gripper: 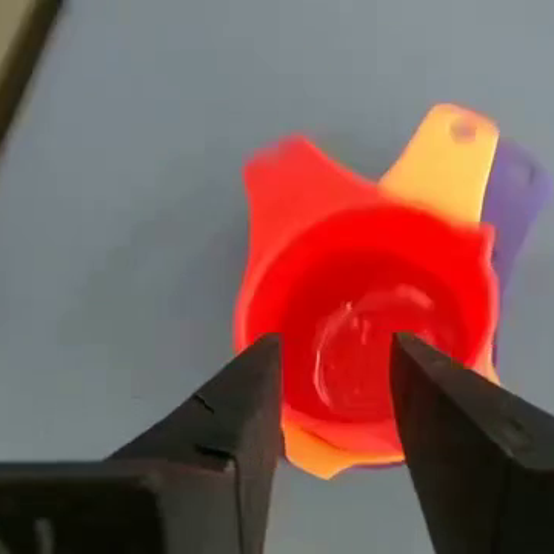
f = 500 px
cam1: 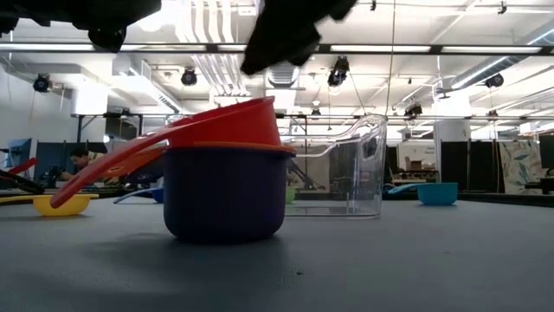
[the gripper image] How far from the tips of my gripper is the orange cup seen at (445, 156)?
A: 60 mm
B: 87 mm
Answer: B
